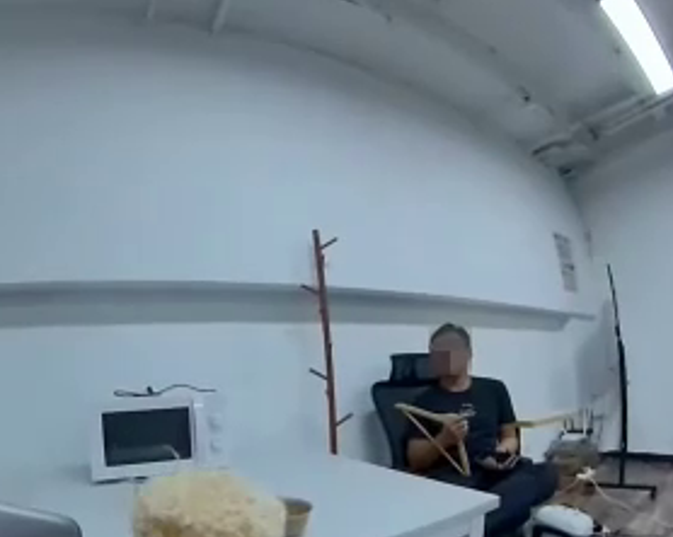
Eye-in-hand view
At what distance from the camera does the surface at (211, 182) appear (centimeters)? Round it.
167 cm
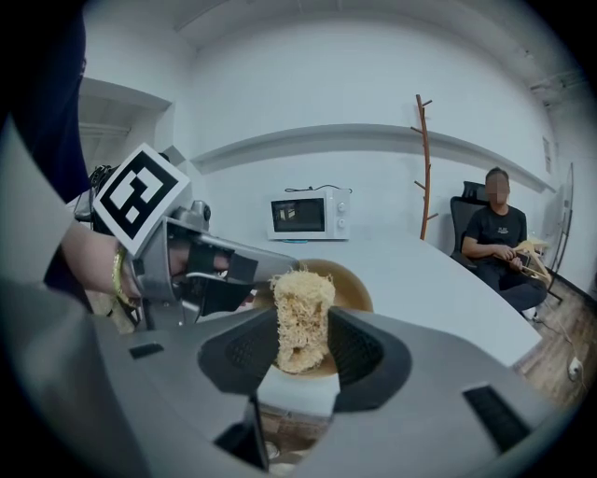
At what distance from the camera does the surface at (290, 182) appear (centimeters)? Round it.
110 cm
